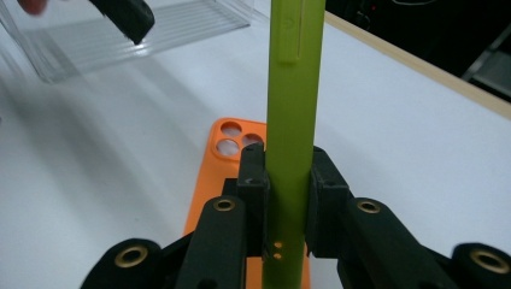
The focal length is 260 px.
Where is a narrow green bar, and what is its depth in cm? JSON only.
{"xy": [297, 15], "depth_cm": 7.0}
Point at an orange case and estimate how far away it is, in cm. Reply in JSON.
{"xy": [235, 133], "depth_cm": 21.2}
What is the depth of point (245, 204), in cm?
6.9
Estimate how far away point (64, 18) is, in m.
0.303
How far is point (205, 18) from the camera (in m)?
0.352
